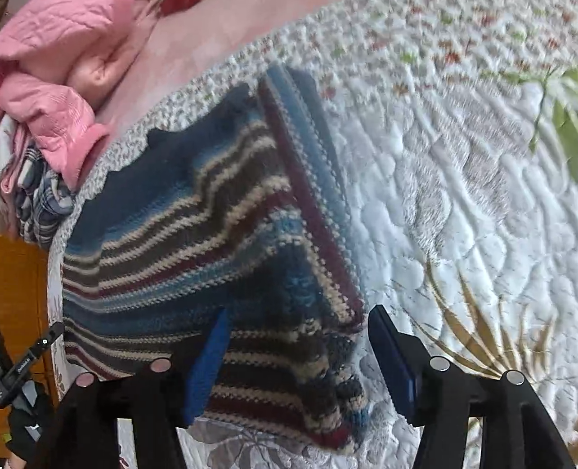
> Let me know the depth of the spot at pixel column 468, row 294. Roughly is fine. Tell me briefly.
Depth: 12 centimetres.
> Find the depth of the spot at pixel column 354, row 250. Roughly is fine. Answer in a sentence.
That's 15 centimetres.
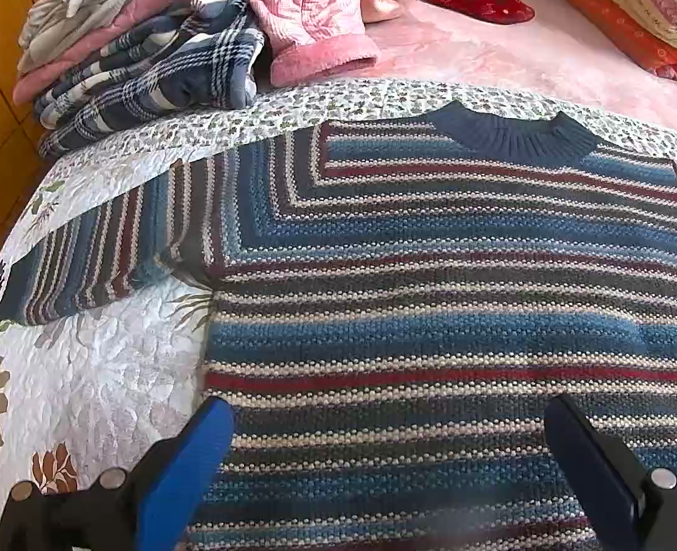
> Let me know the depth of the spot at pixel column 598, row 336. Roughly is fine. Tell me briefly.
Depth: 22 centimetres.
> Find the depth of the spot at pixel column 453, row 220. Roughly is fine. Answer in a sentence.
That's 30 centimetres.
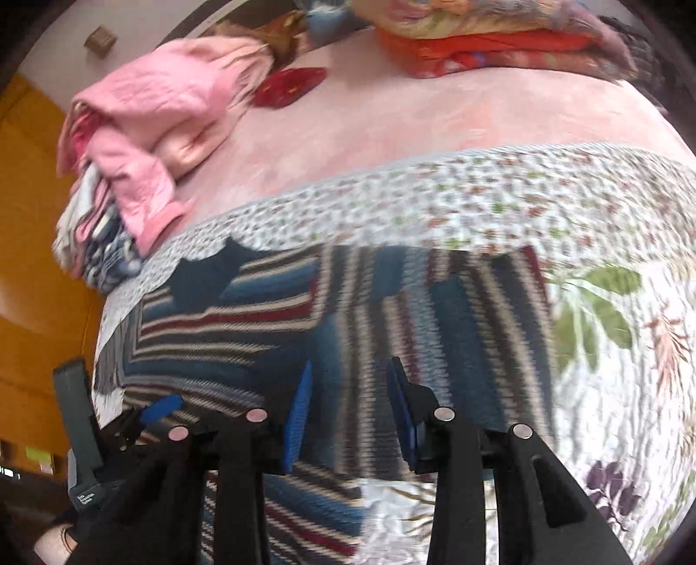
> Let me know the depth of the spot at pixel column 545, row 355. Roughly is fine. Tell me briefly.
Depth: 15 centimetres.
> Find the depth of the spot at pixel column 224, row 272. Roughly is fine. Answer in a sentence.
That's 32 centimetres.
